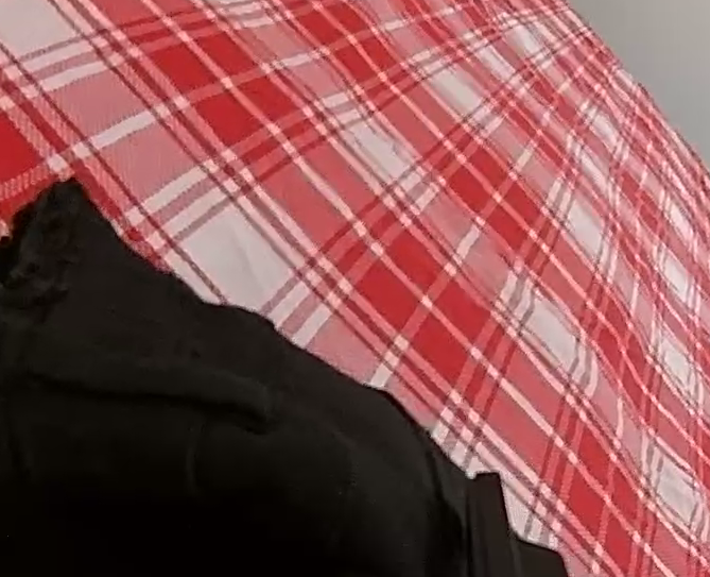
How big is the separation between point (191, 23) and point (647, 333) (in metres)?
0.449

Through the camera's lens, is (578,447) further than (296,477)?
Yes

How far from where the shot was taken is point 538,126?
60.8 cm

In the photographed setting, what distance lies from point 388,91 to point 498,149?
11.3 centimetres

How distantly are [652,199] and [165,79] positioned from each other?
658mm

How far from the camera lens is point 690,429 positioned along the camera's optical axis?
1.665 feet

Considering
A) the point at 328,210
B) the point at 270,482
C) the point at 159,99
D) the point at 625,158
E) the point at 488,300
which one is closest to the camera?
the point at 270,482

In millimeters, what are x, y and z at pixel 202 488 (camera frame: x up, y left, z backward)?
(-31, 25, -99)

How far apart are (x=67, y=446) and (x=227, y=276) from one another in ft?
0.564

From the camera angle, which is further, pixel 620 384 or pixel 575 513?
pixel 620 384

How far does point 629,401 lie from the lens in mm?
457

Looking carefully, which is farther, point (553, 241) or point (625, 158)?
point (625, 158)

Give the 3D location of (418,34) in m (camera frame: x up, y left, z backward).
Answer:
(0.230, -0.053, -0.555)

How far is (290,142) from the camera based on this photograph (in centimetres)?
34.7

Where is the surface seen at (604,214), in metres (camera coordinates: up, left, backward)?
(0.074, -0.239, -0.592)

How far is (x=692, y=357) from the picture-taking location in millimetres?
592

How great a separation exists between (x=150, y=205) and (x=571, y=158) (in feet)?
1.563

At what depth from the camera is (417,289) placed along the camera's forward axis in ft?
1.146

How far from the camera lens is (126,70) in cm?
29.3

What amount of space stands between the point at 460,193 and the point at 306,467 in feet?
1.207

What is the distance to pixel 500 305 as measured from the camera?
394mm

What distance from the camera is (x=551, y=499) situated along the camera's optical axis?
0.321 metres

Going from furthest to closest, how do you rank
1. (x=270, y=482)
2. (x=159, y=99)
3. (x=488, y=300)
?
(x=488, y=300), (x=159, y=99), (x=270, y=482)
